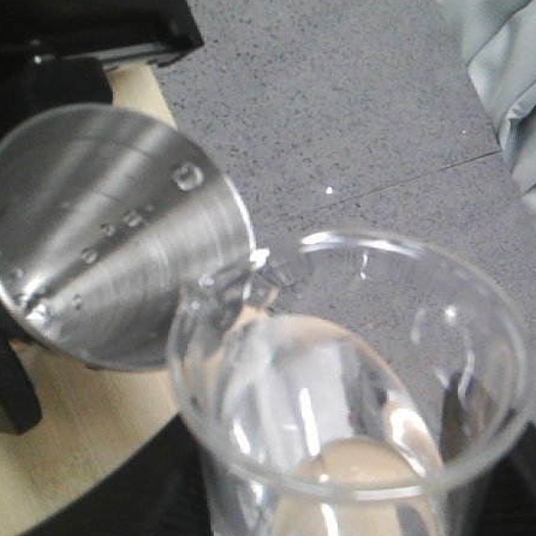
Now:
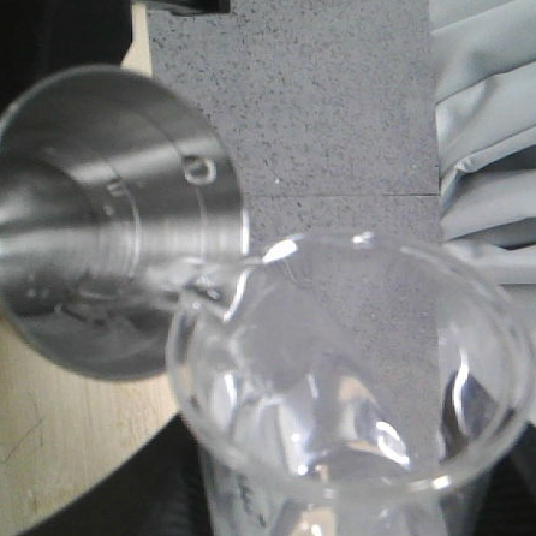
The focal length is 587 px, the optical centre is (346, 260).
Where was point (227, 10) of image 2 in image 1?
[201, 43]
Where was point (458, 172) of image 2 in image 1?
[511, 121]
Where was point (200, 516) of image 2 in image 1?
on the gripper
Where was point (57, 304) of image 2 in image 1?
moved
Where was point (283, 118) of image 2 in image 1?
[315, 131]
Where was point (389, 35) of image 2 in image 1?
[395, 18]
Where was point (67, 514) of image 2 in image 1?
on the gripper
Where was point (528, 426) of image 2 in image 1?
on the gripper
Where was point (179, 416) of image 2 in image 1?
on the gripper
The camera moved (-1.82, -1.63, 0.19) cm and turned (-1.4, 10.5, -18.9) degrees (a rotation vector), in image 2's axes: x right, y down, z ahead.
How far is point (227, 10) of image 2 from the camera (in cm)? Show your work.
Match in image 1: (201, 43)
Lens distortion: small
Without the rotation = (201, 43) rotated by (1.4, -10.5, 18.9) degrees = (168, -41)
Parallax in x = 168 - 227 = -59 px
Pixels from centre = 168 - 346 = -178 px
Depth = (focal length × move right - pixels from centre × move ahead) / parallax = (587 × (-1.82) - (-178) × 0.19) / (-59) = (-1068.34 - (-33.82)) / (-59) = -1034.52 / (-59) = 17.5 cm
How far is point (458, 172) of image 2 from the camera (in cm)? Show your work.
Match in image 1: (511, 121)
Lens distortion: small
Without the rotation = (511, 121) rotated by (1.4, -10.5, 18.9) degrees = (438, 154)
Parallax in x = 438 - 458 = -20 px
Pixels from centre = 438 - 346 = 92 px
Depth = (focal length × move right - pixels from centre × move ahead) / parallax = (587 × (-1.82) - 92 × 0.19) / (-20) = (-1068.34 - 17.48) / (-20) = -1085.82 / (-20) = 54.3 cm
